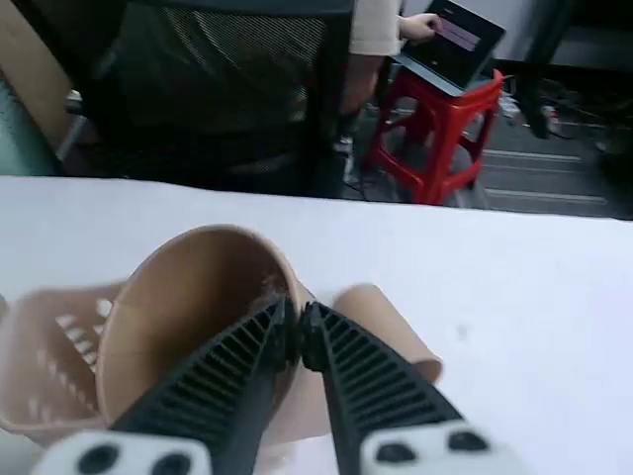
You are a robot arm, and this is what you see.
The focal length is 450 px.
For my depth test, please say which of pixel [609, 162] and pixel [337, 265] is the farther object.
I'd go with pixel [609, 162].

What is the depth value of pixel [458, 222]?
Somewhere near 51.3 cm.

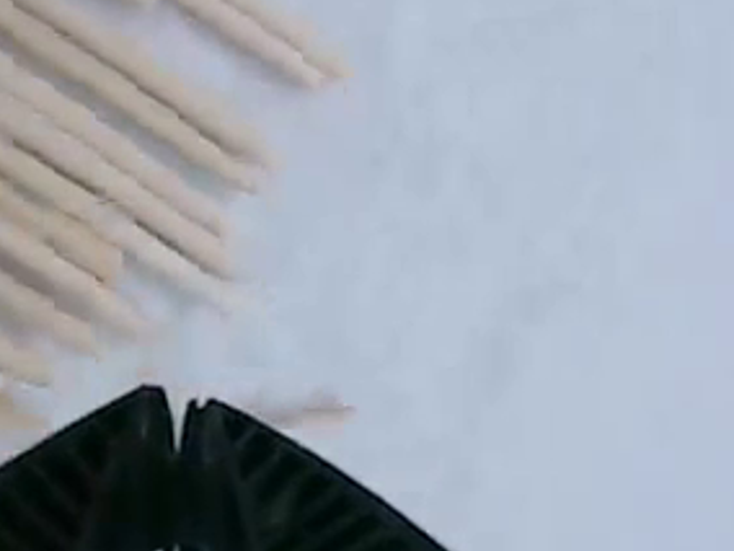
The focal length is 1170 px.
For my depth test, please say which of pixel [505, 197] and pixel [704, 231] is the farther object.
I'd go with pixel [704, 231].

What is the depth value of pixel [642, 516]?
Somewhere near 33.3 cm.

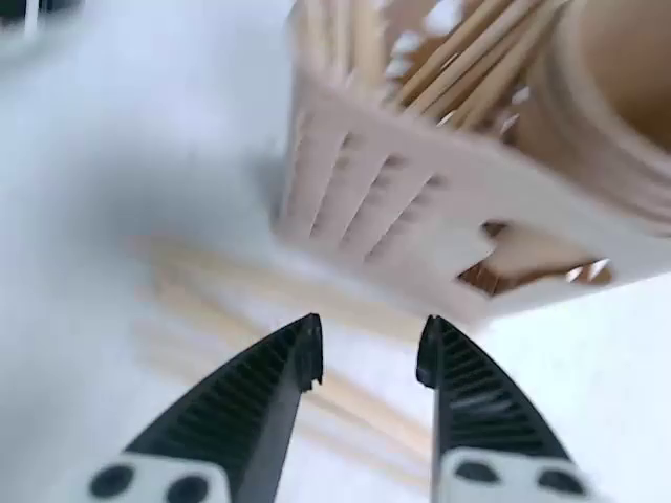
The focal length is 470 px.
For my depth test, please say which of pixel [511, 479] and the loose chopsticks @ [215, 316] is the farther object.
I'd go with the loose chopsticks @ [215, 316].

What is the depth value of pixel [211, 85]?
Somewhere near 32.9 cm.

